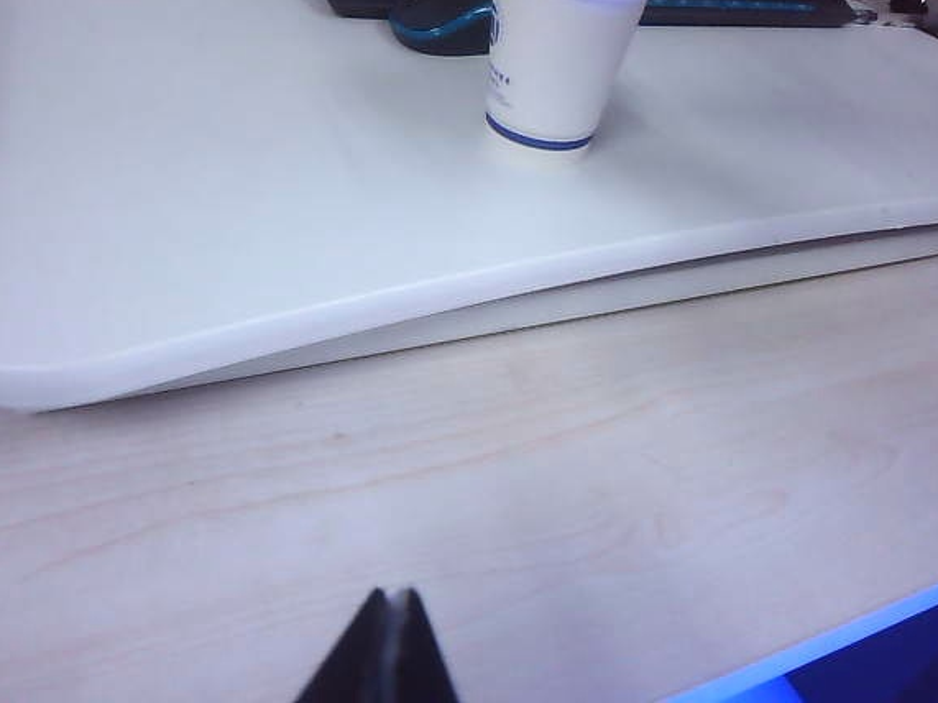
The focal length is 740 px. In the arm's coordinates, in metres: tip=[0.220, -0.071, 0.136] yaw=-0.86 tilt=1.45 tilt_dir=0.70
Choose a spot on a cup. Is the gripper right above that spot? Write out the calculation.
Cup: pixel (564, 22)
Going straight down, the gripper lands: below the picture
Error right in the picture ≈ 0.041 m
Error up in the picture ≈ 0.255 m
Picture right, in the arm's axes = (cos(yaw), sin(yaw)) = (cos(-0.86), sin(-0.86)) = (0.652, -0.758)
Picture up, in the arm's axes = (-sin(yaw), cos(yaw)) = (0.758, 0.652)
Move = error right * picture right + error up * picture up = 0.041 * (0.652, -0.758) + 0.255 * (0.758, 0.652) = (0.220, 0.135) m
New position = tip + move = (0.220, -0.071) + (0.220, 0.135) = (0.440, 0.064) m
Length of the move = sqrt(0.220^2 + 0.135^2) = 0.258 m
Lined up (within 0.02 m)? 0.258 >= 0.02, so no
